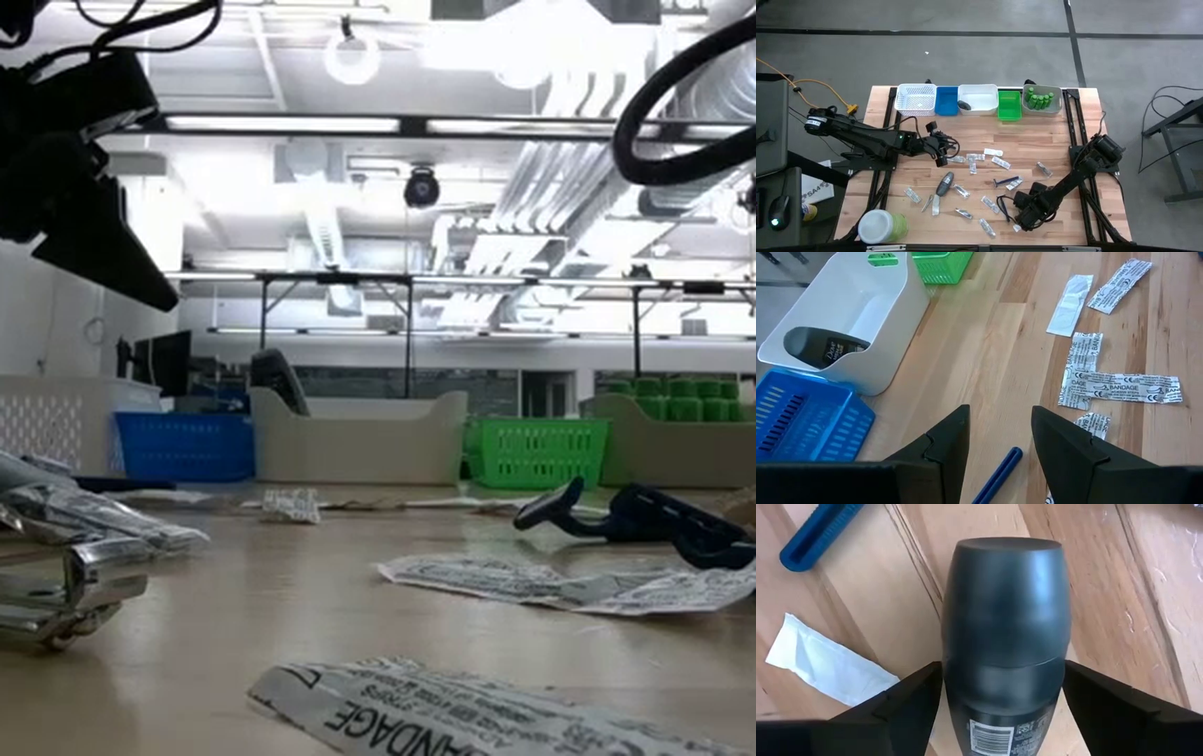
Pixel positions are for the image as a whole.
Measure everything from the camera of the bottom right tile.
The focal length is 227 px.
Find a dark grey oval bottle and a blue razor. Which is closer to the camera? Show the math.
Dark grey oval bottle: pixel (1004, 609), depth ≈ 6.5 cm
Blue razor: pixel (819, 535), depth ≈ 8.9 cm
Comparison: 6.5 < 8.9
Closer: dark grey oval bottle
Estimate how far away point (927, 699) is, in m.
0.084
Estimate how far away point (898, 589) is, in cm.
10.1
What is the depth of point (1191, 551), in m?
0.097
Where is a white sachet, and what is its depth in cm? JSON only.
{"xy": [826, 661], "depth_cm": 10.9}
